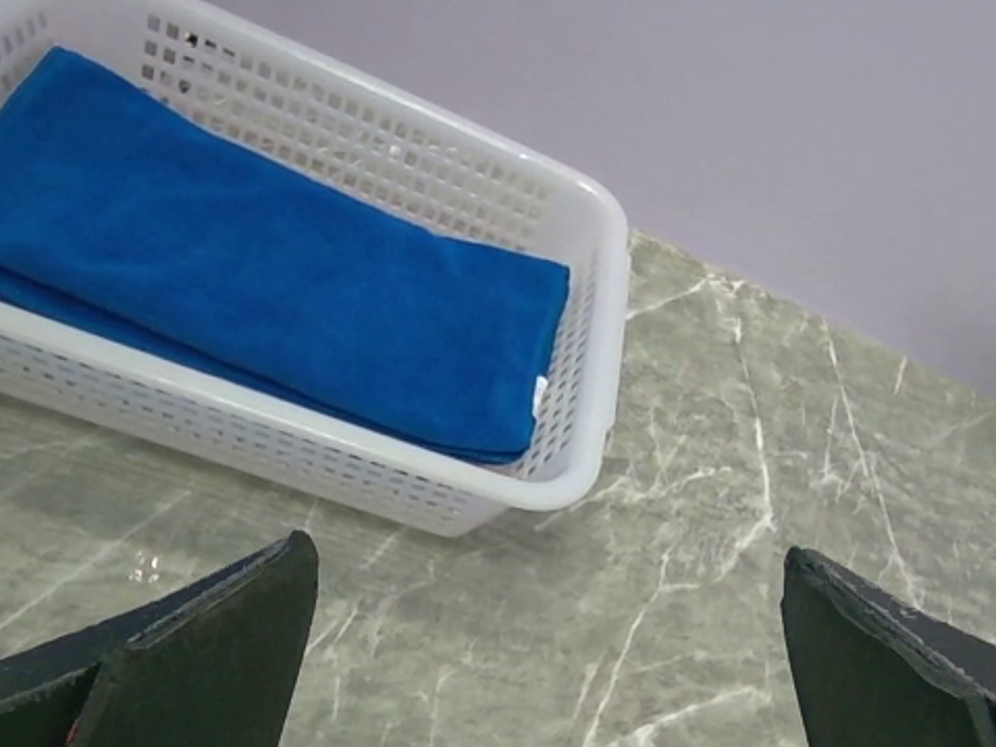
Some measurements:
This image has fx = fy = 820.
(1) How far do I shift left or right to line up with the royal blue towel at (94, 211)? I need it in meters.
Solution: left 0.238
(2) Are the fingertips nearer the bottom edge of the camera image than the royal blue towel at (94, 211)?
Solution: Yes.
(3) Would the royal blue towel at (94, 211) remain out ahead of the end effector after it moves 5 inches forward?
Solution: Yes.
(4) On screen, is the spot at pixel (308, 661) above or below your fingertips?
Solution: Below.
